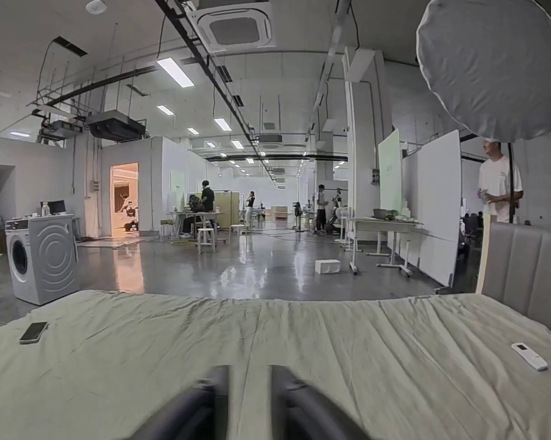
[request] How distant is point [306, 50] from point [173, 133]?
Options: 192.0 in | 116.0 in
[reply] 192.0 in
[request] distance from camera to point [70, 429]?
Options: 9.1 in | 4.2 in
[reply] 9.1 in
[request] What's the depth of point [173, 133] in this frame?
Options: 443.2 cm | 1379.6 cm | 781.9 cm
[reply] 781.9 cm
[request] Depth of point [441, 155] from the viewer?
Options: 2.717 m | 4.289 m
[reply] 2.717 m
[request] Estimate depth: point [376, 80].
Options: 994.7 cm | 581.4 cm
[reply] 581.4 cm
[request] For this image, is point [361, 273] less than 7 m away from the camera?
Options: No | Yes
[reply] Yes
